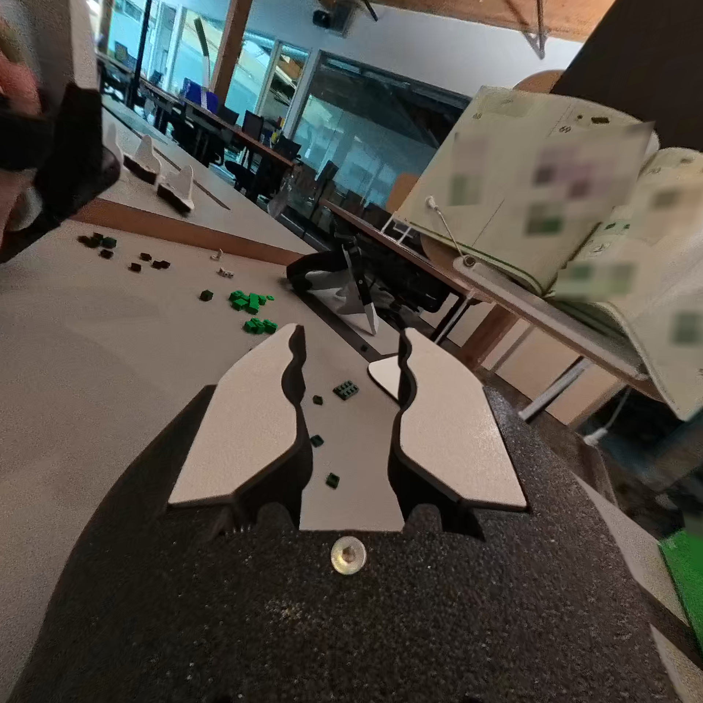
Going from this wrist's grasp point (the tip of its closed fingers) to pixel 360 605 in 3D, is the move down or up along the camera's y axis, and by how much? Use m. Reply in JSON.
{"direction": "down", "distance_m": 0.047}

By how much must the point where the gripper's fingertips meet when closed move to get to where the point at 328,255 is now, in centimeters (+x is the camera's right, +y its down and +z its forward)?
(-3.5, -13.8, 30.8)

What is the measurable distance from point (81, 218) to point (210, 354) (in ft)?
0.774

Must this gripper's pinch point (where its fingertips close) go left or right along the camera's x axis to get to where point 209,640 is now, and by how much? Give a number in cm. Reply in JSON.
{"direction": "left", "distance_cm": 2.0}

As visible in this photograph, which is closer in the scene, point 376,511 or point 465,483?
point 465,483

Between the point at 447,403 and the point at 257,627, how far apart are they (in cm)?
6.5

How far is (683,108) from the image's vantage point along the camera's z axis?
10.89 inches

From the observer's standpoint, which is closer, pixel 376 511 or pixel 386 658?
pixel 386 658

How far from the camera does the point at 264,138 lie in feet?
13.149

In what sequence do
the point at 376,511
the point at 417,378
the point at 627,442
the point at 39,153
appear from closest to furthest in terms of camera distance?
the point at 417,378
the point at 39,153
the point at 376,511
the point at 627,442

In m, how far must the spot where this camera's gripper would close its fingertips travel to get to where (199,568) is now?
0.108

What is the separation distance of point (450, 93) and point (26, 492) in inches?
191.30

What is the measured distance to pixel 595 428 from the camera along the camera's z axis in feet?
10.553

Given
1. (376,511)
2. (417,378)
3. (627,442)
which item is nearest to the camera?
(417,378)

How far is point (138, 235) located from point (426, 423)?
42.8cm

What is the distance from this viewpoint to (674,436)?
2.822 m

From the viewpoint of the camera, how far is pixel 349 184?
4.665m

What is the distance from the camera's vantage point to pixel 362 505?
19.9 cm

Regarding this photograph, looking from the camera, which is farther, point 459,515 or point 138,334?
point 138,334

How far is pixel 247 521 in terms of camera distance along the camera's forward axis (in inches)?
2.57

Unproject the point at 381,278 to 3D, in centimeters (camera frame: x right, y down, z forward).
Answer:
(24.6, -60.6, 243.4)

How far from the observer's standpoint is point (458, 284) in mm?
1535

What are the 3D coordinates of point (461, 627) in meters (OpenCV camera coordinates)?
(0.016, 0.039, 0.042)

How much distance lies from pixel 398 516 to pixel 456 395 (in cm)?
15.6

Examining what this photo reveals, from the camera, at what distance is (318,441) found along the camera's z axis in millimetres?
225

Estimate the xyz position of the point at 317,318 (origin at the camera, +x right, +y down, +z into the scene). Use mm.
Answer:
(-49, -47, 426)

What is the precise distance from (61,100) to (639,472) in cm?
422.0
